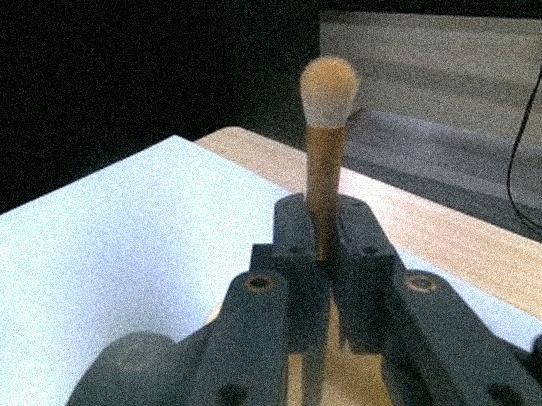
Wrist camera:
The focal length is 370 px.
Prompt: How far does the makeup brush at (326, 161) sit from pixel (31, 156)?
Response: 89.7 cm.

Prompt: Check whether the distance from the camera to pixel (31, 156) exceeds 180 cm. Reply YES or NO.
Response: NO.

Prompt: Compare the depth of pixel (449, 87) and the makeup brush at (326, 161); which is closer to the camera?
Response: The makeup brush at (326, 161).

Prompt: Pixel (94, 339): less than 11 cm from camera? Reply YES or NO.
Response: NO.

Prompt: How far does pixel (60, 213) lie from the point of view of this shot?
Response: 43.3 cm.

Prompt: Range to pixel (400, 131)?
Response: 185.9 cm.

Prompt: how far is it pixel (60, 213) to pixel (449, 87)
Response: 128.3 cm.

